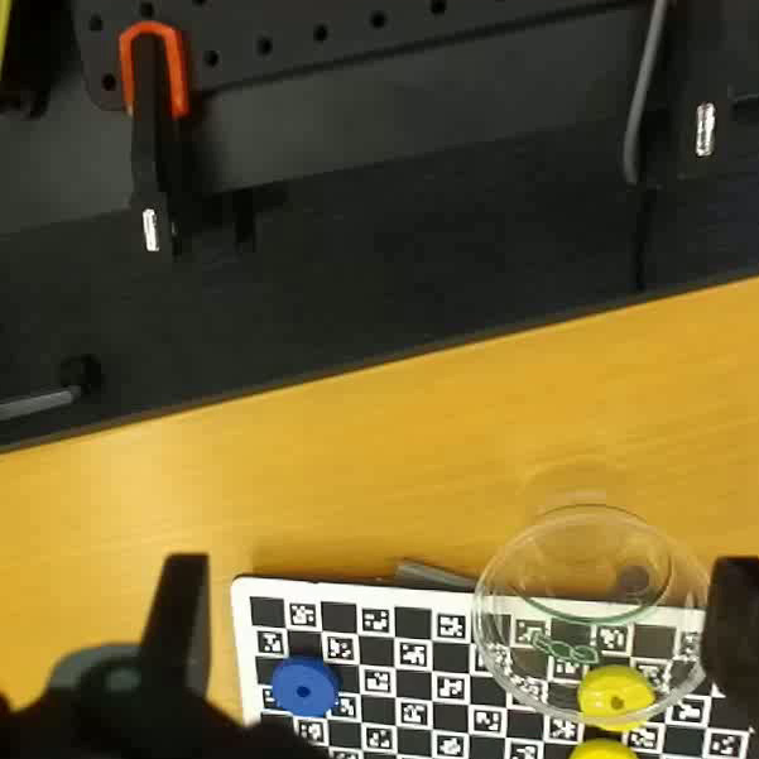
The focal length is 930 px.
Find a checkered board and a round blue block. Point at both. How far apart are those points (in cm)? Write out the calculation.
Checkered board: pixel (416, 706), depth ~ 51.4 cm
Round blue block: pixel (304, 688), depth ~ 52.1 cm
Offset in the image plane ~ 6.2 cm
Depth offset = 52.1 - 51.4 = 0.7 cm
Distance = sqrt(offset in the image plane**2 + depth offset**2) = sqrt(6.2**2 + 0.7**2) = 6.2 cm
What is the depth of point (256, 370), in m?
1.663
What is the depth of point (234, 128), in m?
0.447
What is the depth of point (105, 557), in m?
0.551
